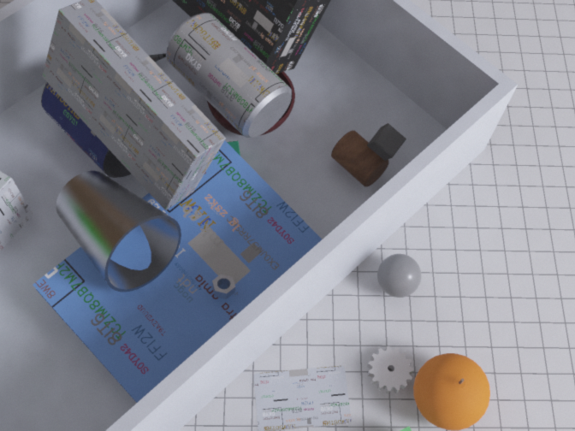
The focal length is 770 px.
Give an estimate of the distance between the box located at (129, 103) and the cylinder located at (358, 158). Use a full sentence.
The Euclidean distance from the box located at (129, 103) to the cylinder located at (358, 158) measures 0.245 metres.

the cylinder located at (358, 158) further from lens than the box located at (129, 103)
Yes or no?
yes

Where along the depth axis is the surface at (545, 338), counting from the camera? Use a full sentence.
The camera sees the surface at (545, 338) at a depth of 0.748 metres.

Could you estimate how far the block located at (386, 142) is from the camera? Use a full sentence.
The block located at (386, 142) sits 0.763 metres from the camera.

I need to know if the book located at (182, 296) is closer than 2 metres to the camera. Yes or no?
yes

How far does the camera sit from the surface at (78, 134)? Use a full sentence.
Measured from the camera, the surface at (78, 134) is 0.765 metres away.

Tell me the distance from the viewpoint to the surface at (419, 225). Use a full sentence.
In this image, the depth of the surface at (419, 225) is roughly 0.797 metres.

